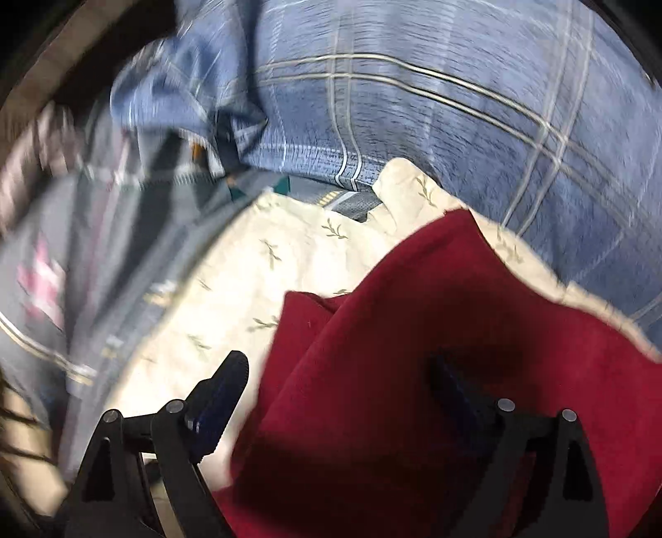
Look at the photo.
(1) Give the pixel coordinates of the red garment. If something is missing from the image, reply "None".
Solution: (414, 393)
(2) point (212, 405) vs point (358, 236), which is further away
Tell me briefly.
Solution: Between point (212, 405) and point (358, 236), the greater distance from the camera belongs to point (358, 236).
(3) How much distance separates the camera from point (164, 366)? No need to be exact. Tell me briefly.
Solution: The estimated depth of point (164, 366) from the camera is 13 cm.
